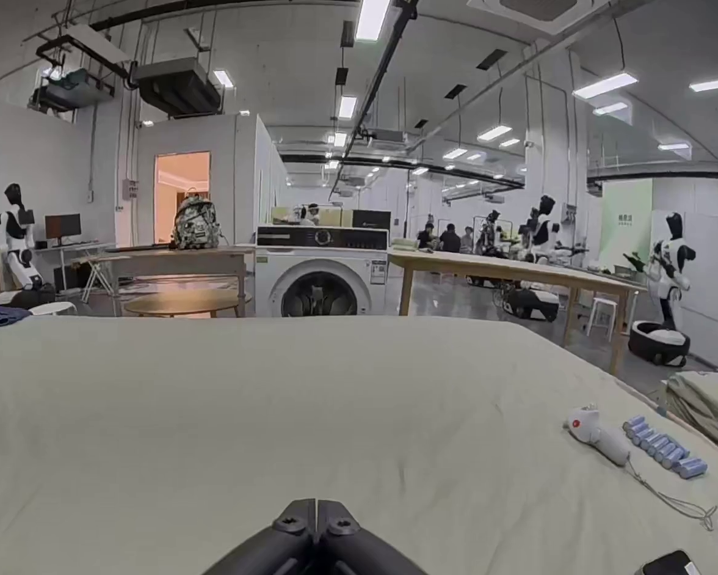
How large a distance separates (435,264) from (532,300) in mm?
2903

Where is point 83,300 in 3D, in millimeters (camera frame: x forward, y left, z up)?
(3517, 3493, -22)

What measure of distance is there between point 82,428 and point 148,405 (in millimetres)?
108

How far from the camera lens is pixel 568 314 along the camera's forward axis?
2.449m

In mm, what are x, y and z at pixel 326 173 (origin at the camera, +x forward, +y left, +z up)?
(8348, 730, 2822)

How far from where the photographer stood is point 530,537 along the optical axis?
0.250 m

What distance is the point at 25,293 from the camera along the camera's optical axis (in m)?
2.440

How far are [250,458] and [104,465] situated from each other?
17.9 centimetres

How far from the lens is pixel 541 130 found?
5795mm

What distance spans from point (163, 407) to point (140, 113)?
23.567ft

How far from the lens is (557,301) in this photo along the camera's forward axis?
392.0cm

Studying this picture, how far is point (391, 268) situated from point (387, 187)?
7197 mm

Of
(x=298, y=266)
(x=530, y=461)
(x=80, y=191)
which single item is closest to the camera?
(x=530, y=461)

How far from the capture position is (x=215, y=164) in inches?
228.77

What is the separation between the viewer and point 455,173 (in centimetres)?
814.7

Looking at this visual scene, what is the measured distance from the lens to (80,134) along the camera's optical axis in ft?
14.900

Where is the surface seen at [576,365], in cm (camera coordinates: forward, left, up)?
(75.1, -54.9, -16.7)

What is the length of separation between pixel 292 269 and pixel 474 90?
9.329m

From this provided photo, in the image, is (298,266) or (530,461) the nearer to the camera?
(530,461)

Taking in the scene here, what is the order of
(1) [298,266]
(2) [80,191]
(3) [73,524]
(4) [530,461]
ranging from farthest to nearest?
1. (2) [80,191]
2. (1) [298,266]
3. (4) [530,461]
4. (3) [73,524]

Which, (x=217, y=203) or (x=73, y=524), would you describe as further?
(x=217, y=203)

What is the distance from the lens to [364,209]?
834.6 centimetres

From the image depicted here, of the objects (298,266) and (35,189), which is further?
(35,189)
